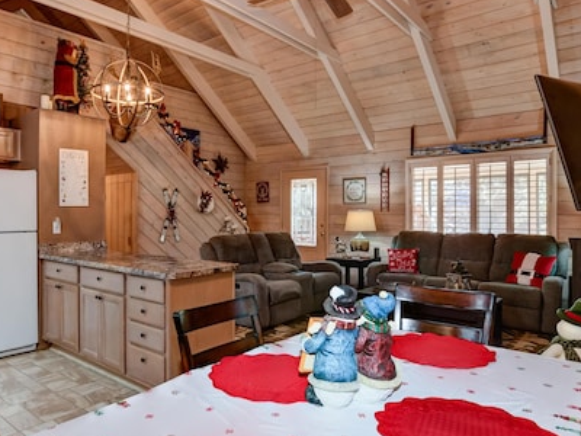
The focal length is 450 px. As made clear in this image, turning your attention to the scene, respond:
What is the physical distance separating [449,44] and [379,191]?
227cm

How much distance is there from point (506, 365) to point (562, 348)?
2.61ft

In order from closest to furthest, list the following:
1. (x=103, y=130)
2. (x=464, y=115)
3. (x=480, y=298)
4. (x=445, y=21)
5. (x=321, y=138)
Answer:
(x=480, y=298) → (x=103, y=130) → (x=445, y=21) → (x=464, y=115) → (x=321, y=138)

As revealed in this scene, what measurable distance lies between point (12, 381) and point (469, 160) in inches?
226

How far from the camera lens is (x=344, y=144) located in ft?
23.7

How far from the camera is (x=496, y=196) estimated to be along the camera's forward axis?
613 cm

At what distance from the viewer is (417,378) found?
147 cm

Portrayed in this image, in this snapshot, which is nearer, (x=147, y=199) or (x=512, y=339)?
(x=512, y=339)

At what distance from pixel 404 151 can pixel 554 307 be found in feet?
9.23

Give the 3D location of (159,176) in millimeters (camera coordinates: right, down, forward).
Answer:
(-1883, -593, 6190)

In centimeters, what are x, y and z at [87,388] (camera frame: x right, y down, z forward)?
(-146, 122, 311)

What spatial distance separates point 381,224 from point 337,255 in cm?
82

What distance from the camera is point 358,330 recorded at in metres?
1.24

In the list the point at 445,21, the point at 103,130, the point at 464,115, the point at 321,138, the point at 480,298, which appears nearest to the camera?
the point at 480,298

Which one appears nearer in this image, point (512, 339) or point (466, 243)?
point (512, 339)

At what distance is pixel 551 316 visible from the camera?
4817mm

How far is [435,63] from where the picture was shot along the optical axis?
560 cm

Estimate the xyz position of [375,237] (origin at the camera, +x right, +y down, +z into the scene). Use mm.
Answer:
(1244, 282, 7005)

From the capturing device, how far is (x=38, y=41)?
14.9 ft

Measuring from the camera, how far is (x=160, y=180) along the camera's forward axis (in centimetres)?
621

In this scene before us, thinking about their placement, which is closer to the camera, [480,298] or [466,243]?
[480,298]

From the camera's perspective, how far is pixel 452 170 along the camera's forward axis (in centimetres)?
639

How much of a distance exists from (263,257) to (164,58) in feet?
12.2
